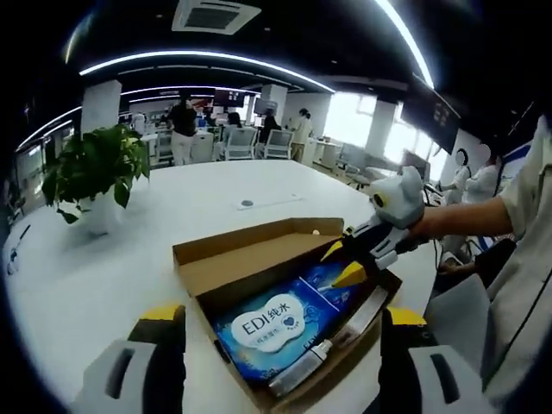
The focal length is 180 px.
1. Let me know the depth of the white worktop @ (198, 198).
It's roughly 57.4 centimeters from the lens.
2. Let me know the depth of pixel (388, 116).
It's roughly 335.0 centimeters from the lens.
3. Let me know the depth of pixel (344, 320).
It's roughly 25.7 centimeters from the lens.
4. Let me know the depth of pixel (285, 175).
It's roughly 94.9 centimeters from the lens.
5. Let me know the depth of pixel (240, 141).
It's roughly 246.8 centimeters from the lens.
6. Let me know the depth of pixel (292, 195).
It's roughly 72.5 centimeters from the lens.
